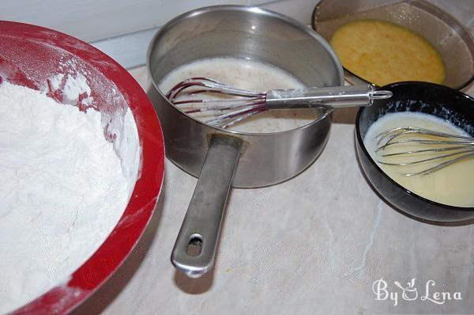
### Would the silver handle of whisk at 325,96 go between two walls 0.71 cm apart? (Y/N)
N.

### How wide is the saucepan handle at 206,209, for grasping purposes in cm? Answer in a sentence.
I'd say 2.7 cm.

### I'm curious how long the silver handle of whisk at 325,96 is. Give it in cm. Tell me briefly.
Looks like 11.5 cm.

